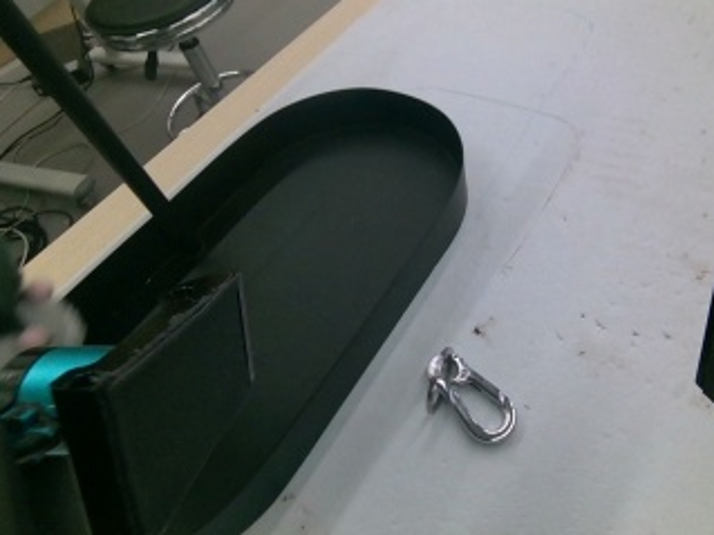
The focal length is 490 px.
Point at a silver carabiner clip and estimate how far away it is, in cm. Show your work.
Pixel: (451, 374)
Edge pixels: (429, 370), (505, 435)
Size in pixels = √((505 - 429)² + (435 - 370)²) = 100 px
Physical size ≈ 4.5 cm
Distance = focal length · physical size / size in pixels = 490 · 4.5 / 100 = 22.1 cm
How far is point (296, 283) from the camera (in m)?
0.275
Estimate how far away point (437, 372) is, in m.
0.228
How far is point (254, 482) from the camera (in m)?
0.189
